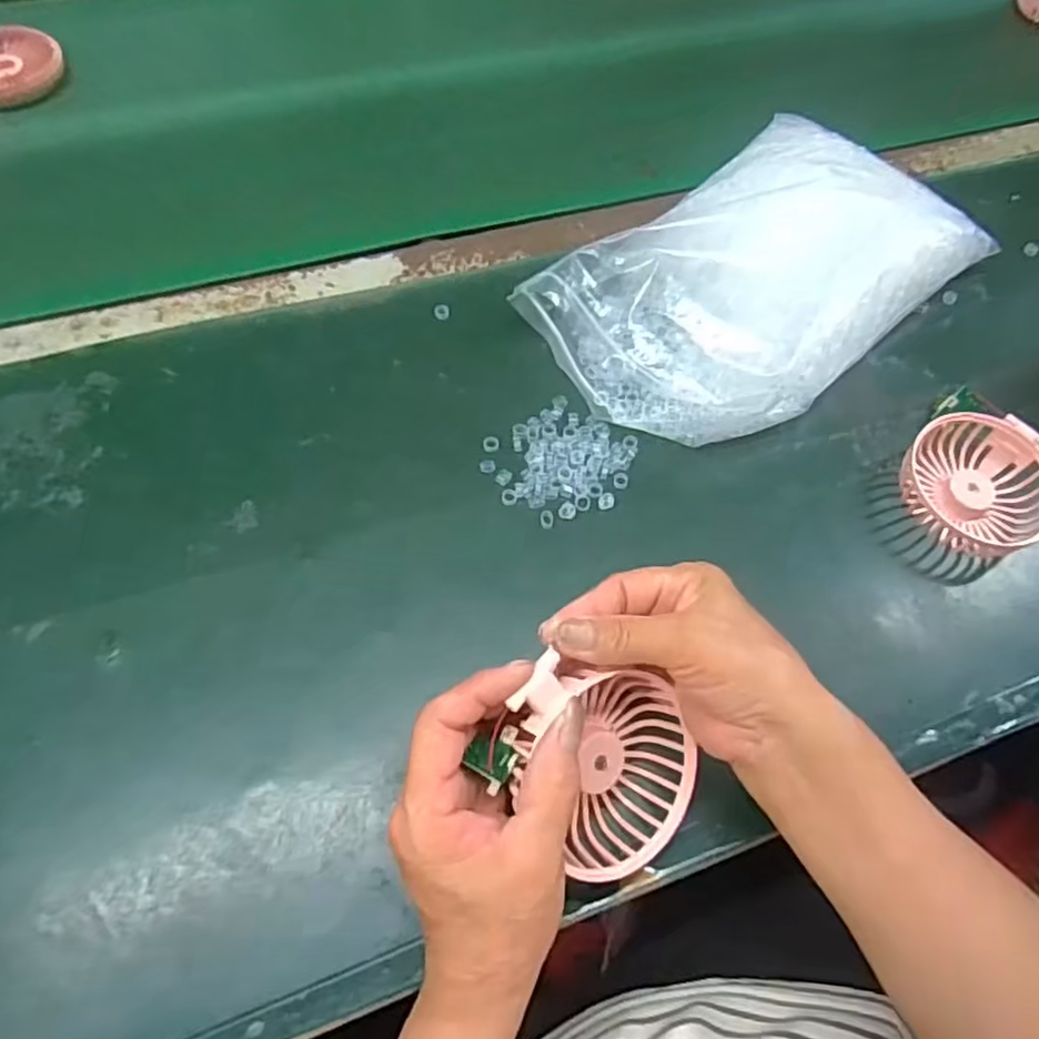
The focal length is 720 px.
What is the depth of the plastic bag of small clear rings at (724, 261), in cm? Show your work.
Opposite edges: (591, 409), (930, 187)
Physical size ≈ 27.4 cm
Size in pixels = √((930 - 591)² + (409 - 187)²) = 405 px
Depth = focal length × physical size / size in pixels = 720 × 27.4 / 405 = 48.7 cm
